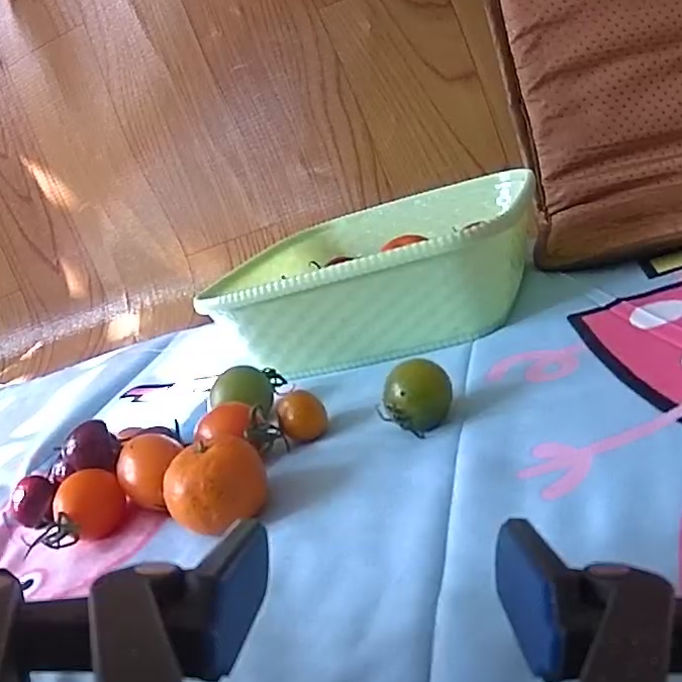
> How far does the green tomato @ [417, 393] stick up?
2.3 cm
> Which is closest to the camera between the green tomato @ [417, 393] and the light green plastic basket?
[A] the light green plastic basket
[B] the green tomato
B
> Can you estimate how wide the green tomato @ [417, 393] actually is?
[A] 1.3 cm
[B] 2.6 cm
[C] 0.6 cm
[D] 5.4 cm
B
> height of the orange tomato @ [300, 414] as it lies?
1.6 cm
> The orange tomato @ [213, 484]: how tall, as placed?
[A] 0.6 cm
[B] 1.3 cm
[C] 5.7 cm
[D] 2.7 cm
D
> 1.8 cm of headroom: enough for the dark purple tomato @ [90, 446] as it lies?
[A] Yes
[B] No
B
